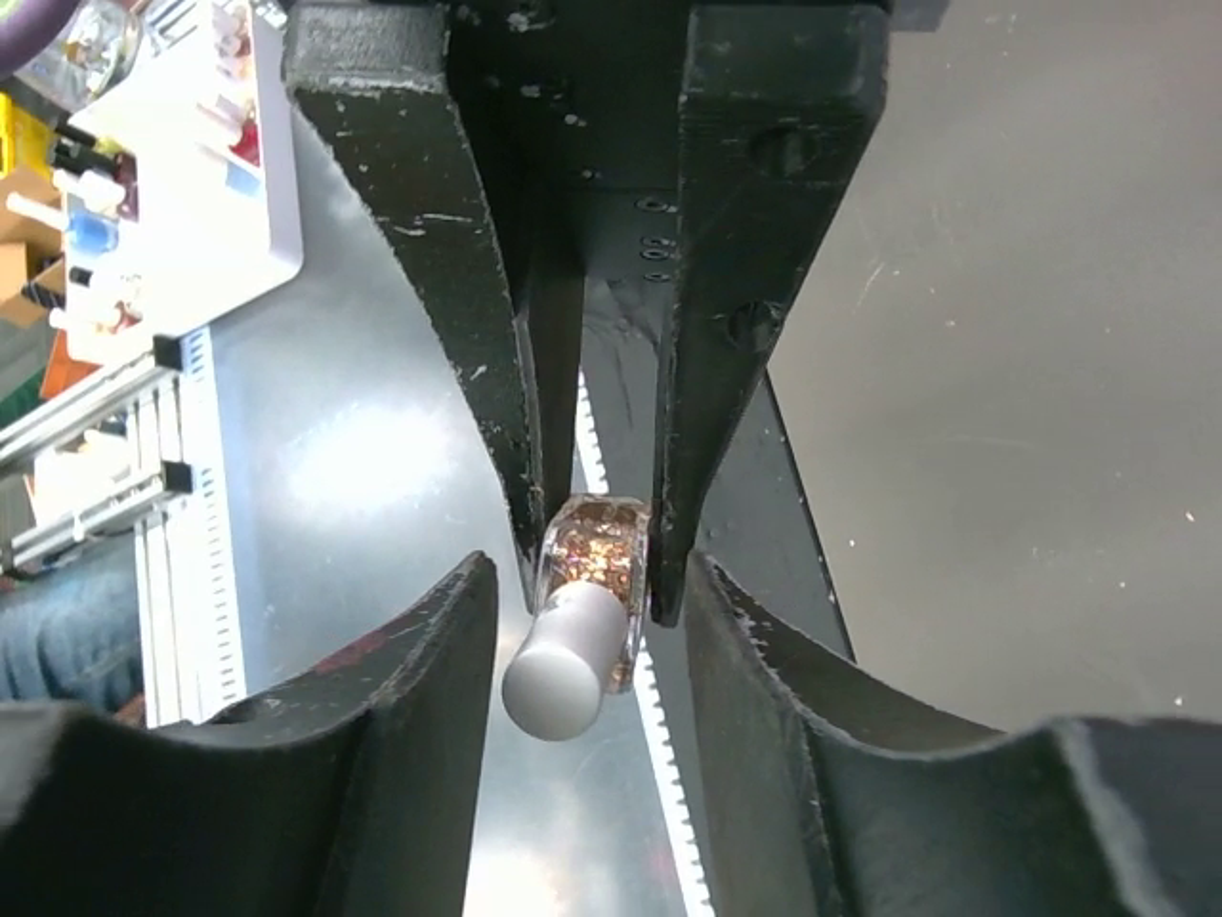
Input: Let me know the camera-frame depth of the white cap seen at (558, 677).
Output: The depth is 109 millimeters.
